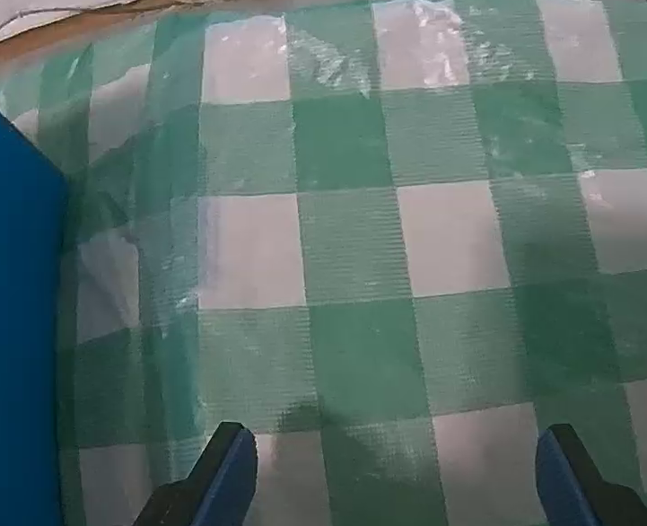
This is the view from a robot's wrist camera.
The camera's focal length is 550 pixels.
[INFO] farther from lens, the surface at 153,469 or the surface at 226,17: The surface at 226,17
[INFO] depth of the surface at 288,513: 130 millimeters
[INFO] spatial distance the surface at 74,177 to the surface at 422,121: 127 millimeters
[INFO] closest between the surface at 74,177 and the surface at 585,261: The surface at 585,261
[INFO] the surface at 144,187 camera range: 173 millimeters
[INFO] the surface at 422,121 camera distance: 170 millimeters
